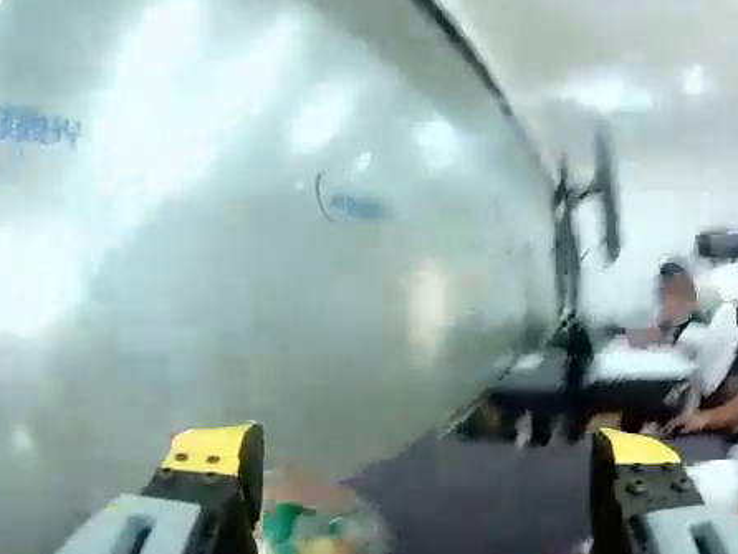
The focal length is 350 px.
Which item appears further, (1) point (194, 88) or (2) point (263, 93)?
(2) point (263, 93)

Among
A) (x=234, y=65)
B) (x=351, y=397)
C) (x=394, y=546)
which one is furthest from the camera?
(x=351, y=397)

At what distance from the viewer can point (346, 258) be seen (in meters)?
0.721

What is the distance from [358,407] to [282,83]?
67.6 cm

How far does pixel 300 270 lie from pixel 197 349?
24.0cm

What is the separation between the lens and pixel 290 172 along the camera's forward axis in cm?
60.1

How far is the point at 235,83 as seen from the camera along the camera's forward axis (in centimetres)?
49.8

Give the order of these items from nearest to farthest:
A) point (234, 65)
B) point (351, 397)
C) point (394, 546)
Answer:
point (394, 546) < point (234, 65) < point (351, 397)

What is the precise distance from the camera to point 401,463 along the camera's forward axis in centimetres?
71.1

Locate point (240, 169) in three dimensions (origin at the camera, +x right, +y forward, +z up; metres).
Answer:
(-0.207, 0.513, 0.169)

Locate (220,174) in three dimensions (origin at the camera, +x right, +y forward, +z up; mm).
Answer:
(-227, 481, 154)

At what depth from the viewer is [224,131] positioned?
0.485 m

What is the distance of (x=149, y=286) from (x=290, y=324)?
0.261 meters

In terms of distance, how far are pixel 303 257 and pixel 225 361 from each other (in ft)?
0.773

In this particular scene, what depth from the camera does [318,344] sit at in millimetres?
641

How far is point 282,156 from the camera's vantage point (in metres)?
0.587

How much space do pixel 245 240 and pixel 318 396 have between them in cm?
31.2

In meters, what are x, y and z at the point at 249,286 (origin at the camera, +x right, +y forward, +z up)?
(-0.185, 0.519, -0.014)

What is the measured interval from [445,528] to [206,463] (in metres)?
0.485

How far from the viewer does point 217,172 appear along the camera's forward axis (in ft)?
1.566

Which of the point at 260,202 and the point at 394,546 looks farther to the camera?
the point at 260,202

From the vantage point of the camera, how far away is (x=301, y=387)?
1.947ft

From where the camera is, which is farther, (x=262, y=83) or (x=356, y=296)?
(x=356, y=296)
